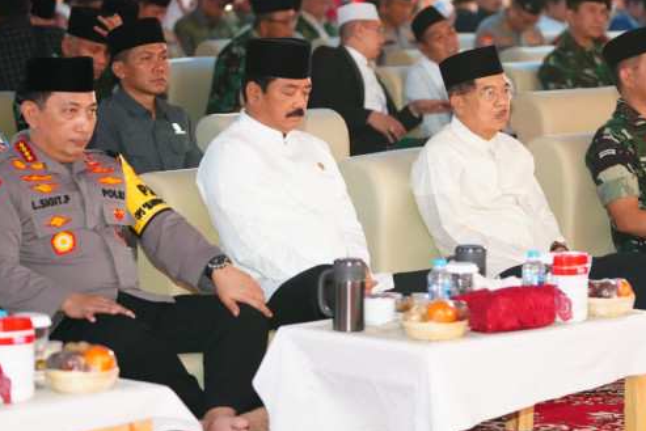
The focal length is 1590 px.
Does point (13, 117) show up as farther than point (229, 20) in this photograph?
No

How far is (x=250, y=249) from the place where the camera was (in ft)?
15.6

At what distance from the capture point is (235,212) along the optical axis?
4.78m

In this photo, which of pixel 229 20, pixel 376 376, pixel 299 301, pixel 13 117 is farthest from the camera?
pixel 229 20

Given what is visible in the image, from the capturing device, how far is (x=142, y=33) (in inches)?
222

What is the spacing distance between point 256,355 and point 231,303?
16 centimetres

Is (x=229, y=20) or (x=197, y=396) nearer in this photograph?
(x=197, y=396)

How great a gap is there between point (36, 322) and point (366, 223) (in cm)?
197

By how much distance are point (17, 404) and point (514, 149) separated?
2537mm

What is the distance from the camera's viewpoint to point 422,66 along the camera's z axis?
311 inches

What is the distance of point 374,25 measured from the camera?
757 cm

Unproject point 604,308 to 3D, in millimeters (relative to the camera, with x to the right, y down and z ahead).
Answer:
(744, 246, 4156)

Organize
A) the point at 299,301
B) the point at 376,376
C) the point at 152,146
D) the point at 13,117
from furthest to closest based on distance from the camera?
the point at 13,117
the point at 152,146
the point at 299,301
the point at 376,376

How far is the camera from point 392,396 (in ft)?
12.4

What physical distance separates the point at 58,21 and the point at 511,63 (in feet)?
10.6

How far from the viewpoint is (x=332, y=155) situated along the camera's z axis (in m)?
5.44

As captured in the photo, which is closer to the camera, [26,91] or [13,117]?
[26,91]

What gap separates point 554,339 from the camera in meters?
3.92

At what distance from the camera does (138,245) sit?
4.89 meters

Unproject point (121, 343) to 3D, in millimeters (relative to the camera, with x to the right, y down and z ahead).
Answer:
(-529, 337, 4194)

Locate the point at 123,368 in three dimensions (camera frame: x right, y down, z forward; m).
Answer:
(-0.52, 0.40, 4.19)

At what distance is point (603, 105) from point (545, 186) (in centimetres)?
139

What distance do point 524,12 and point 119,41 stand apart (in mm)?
5562
